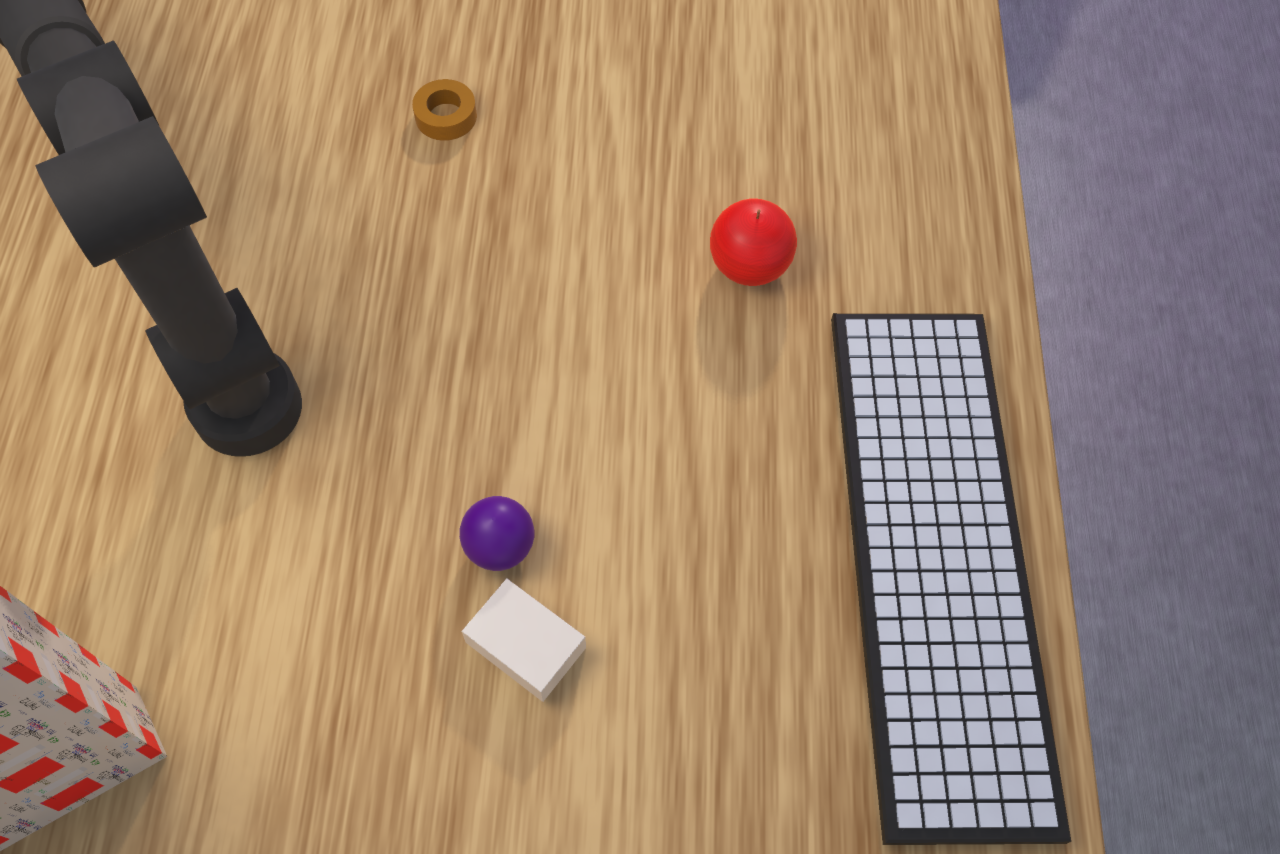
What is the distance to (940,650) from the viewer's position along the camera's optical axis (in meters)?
0.884

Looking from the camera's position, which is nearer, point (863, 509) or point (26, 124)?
point (863, 509)

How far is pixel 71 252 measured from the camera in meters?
1.049

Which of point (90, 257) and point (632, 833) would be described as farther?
point (632, 833)

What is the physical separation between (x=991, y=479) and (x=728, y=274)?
0.907ft

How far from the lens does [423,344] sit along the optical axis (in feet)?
3.328

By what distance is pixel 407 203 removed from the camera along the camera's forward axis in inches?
42.59

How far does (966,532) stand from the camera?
928 millimetres

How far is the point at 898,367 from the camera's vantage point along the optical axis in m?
0.995

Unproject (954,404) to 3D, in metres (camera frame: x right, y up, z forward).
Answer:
(0.259, 0.019, 0.980)

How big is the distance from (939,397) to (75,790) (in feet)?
2.329

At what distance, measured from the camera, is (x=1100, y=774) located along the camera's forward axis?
1.696 m

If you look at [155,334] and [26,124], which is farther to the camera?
[26,124]

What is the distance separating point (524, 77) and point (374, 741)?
642 mm

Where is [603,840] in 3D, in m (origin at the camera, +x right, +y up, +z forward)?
(-0.026, -0.289, 0.834)

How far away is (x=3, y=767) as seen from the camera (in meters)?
0.725

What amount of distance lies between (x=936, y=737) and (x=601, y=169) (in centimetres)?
58.1
